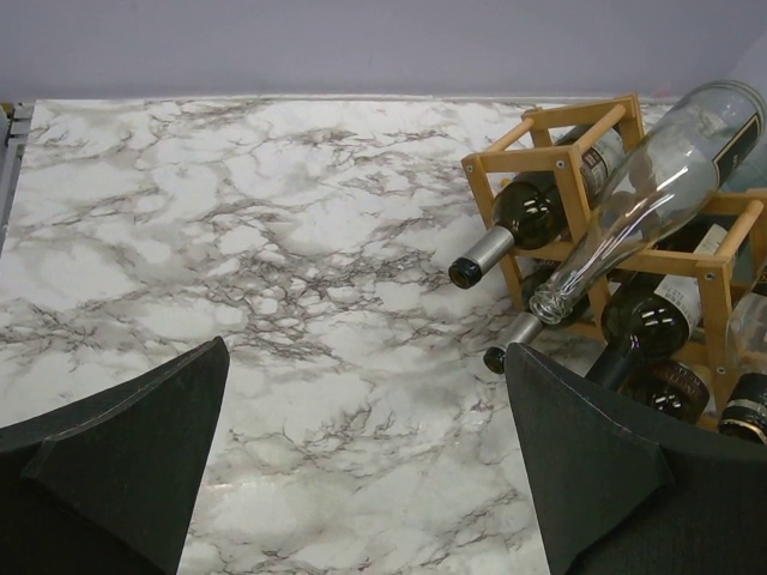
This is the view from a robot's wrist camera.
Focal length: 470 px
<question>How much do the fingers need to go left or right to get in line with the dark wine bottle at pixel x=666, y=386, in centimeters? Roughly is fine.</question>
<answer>right 28 cm</answer>
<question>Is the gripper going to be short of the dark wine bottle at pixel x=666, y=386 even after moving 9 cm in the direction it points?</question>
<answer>yes</answer>
